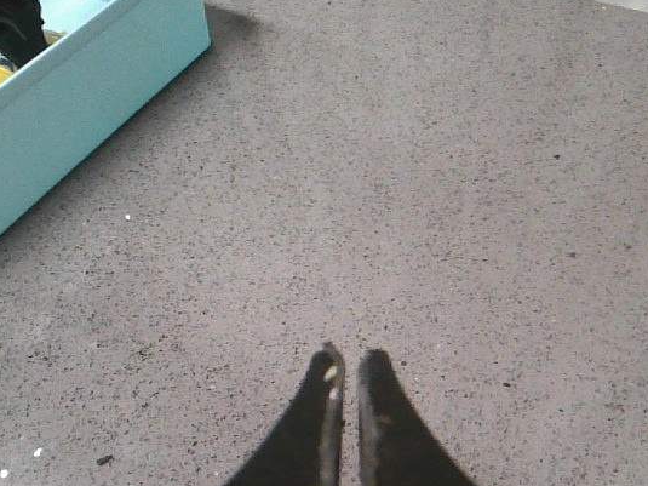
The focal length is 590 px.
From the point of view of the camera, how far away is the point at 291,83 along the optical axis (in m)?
0.535

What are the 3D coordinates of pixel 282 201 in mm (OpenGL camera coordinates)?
(-32, 32, -456)

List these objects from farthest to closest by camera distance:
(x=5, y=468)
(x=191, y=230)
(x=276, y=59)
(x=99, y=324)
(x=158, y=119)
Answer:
(x=276, y=59) > (x=158, y=119) > (x=191, y=230) > (x=99, y=324) > (x=5, y=468)

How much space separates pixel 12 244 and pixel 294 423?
0.437 m

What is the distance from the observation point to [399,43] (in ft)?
1.815

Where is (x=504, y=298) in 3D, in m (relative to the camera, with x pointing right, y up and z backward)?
(0.120, -0.037, -0.390)

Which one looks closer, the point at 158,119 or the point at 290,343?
the point at 290,343

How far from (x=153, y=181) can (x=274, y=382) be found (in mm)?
203

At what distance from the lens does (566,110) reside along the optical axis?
1.581 ft

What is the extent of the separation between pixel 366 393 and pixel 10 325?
0.391m

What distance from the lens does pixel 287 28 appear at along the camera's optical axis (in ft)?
1.911

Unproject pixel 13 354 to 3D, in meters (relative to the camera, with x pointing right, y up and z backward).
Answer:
(-0.203, -0.073, -0.403)

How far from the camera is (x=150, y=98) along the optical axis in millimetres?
529

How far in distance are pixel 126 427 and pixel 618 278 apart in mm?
327

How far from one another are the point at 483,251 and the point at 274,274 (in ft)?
0.487

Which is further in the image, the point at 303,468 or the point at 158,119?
the point at 158,119

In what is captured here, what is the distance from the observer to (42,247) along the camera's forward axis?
45.2 cm

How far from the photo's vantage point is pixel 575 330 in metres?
0.372

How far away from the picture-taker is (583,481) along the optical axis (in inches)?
12.68

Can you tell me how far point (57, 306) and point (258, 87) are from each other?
0.816 ft

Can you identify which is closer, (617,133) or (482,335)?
(482,335)

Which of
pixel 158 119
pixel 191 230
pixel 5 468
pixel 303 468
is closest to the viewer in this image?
pixel 303 468

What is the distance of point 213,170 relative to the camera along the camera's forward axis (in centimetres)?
48.2
